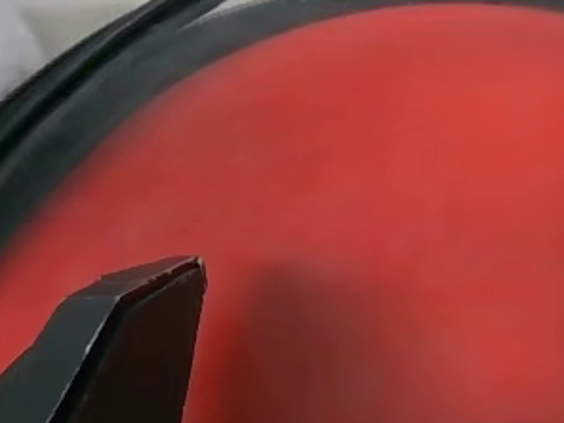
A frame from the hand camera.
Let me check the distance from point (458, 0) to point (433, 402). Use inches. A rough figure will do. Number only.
3
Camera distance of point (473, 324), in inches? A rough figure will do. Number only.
4
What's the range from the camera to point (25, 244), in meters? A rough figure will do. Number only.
0.12
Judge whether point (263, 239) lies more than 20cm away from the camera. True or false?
False.
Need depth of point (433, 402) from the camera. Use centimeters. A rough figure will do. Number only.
10
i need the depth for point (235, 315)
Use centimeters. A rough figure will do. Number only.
11
